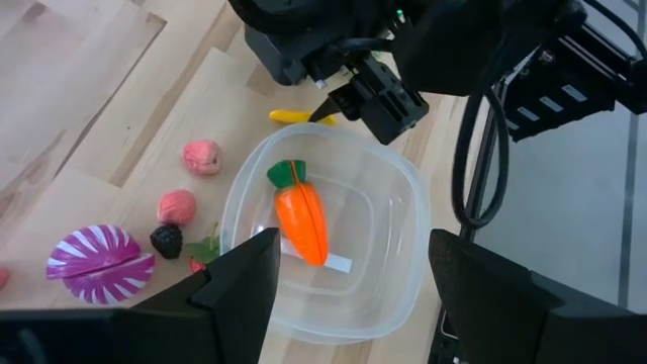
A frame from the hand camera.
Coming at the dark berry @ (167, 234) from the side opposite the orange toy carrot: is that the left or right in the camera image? left
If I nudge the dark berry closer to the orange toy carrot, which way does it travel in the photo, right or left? right
